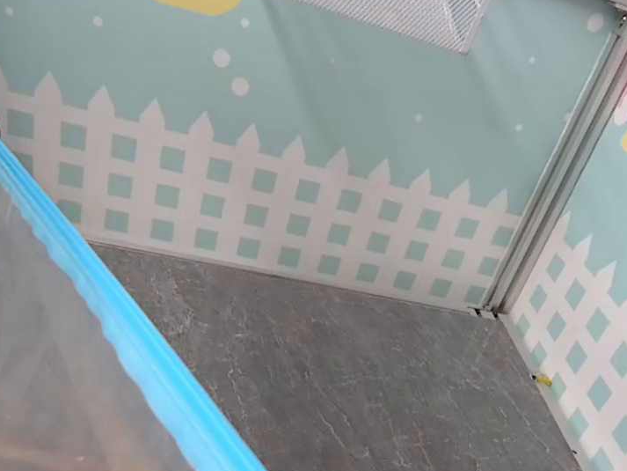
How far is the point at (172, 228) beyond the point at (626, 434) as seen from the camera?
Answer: 19.0 cm.
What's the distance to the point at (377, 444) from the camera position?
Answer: 56.7 cm.
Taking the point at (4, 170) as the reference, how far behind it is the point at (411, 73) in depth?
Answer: 55.8 cm.
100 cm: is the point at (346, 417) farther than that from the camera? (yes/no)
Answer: No.
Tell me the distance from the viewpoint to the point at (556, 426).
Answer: 66.6 cm.
